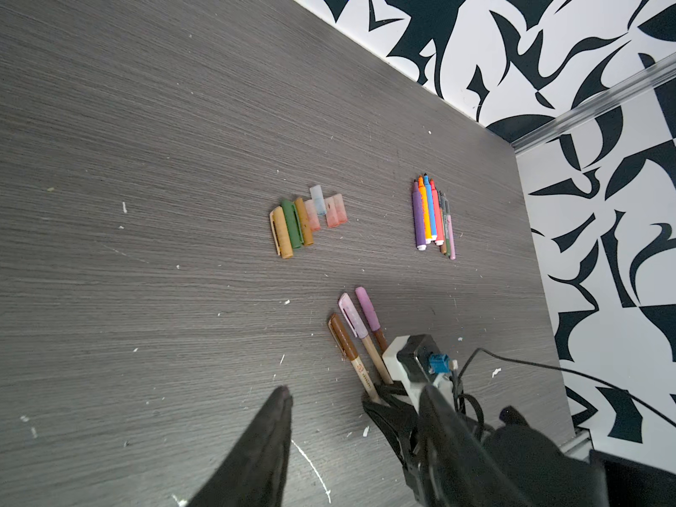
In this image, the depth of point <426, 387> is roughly 9.9 cm.
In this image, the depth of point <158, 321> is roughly 27.0 cm.
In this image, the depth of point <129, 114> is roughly 29.2 cm.
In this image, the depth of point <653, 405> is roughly 57.2 cm.
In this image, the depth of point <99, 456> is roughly 23.4 cm.
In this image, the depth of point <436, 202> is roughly 51.2 cm.
